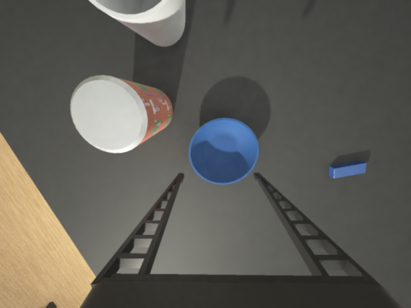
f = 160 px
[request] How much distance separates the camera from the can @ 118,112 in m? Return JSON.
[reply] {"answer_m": 0.132}
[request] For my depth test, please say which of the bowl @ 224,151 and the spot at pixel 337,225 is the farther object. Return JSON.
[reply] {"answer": "spot at pixel 337,225"}
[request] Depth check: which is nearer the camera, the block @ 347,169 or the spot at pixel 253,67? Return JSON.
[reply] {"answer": "spot at pixel 253,67"}
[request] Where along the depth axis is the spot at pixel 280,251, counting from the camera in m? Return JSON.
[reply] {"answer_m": 0.345}
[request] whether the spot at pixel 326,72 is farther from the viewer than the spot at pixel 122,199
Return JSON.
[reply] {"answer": false}
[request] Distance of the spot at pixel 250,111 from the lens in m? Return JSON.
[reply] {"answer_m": 0.250}
